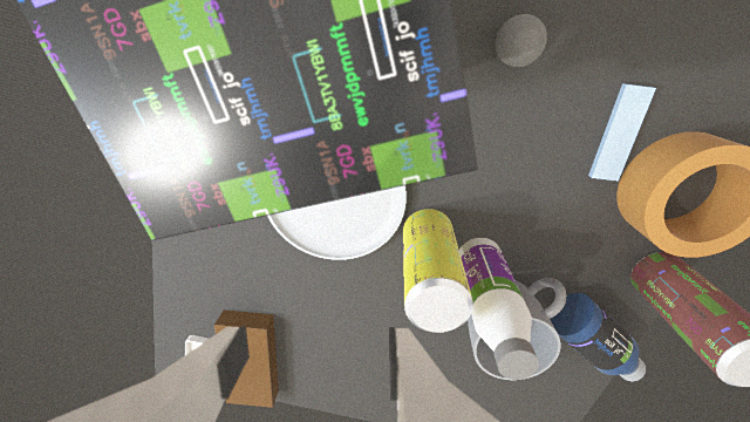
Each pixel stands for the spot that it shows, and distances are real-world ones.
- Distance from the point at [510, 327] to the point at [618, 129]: 21 centimeters
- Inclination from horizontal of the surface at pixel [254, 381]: 0°
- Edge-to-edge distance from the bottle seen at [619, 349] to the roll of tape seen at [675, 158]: 8 centimeters
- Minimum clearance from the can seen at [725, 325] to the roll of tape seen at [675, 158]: 2 centimeters
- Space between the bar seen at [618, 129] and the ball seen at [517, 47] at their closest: 9 centimeters
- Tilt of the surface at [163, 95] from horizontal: 0°
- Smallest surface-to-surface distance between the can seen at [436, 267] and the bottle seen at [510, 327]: 2 centimeters
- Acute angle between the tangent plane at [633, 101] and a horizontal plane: 0°
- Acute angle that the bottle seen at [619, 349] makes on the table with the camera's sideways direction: 42°
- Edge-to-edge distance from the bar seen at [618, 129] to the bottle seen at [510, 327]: 11 centimeters
